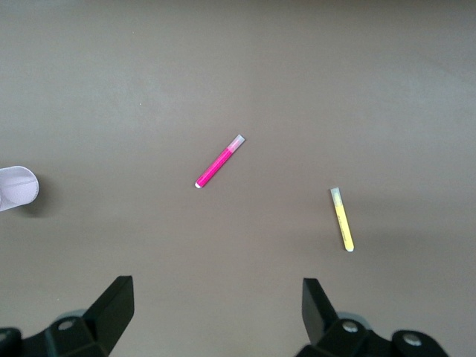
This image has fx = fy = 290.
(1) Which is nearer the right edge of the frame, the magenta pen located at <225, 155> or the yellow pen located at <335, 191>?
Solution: The yellow pen.
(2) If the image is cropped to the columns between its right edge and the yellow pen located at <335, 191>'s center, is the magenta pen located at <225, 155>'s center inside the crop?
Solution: No.
